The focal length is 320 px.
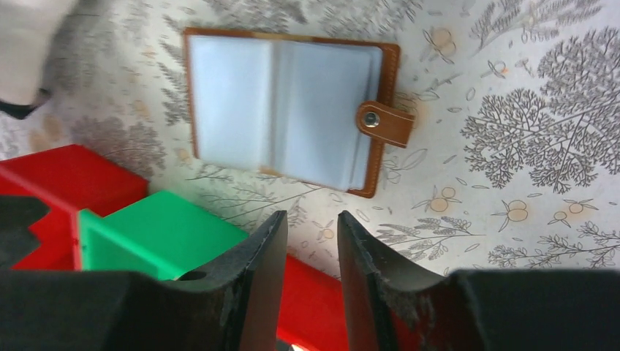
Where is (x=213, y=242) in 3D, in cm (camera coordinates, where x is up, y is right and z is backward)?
(-5.3, -8.3, -26.3)

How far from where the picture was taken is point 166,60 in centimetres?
25.9

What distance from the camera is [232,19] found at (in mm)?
227

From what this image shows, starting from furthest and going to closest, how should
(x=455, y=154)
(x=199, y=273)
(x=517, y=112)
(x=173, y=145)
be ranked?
(x=173, y=145), (x=455, y=154), (x=517, y=112), (x=199, y=273)

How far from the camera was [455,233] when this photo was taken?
22.1 cm

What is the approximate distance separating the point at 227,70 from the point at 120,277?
0.221 meters

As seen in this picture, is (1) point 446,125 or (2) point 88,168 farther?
(2) point 88,168

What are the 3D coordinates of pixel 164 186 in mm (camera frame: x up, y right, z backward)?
(-8, -147, -311)

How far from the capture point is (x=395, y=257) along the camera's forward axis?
0.291 feet

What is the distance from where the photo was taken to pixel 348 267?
95 millimetres

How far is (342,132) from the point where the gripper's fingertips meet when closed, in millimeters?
85

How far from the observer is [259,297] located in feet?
0.239

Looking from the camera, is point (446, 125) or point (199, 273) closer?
point (199, 273)

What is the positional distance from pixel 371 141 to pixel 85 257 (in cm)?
24.8

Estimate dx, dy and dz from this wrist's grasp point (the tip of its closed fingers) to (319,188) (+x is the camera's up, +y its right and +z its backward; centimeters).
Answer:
(1.1, 0.6, -10.0)

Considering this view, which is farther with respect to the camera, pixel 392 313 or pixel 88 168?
pixel 88 168

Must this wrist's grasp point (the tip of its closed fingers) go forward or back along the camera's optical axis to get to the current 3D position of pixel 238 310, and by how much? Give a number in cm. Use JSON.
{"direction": "back", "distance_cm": 9.5}

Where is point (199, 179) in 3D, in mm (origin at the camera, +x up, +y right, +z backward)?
(0, -105, -291)

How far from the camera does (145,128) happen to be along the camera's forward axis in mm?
294

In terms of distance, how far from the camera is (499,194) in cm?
20.2

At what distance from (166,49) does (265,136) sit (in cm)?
11.3

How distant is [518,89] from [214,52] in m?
0.200

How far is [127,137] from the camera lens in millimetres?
306

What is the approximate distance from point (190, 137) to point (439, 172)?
206 mm

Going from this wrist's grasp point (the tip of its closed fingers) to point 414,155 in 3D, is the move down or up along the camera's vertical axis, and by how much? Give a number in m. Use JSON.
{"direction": "up", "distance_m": 0.034}

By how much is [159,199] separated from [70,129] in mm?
143

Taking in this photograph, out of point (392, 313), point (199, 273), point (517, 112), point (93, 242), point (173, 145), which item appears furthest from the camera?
point (173, 145)
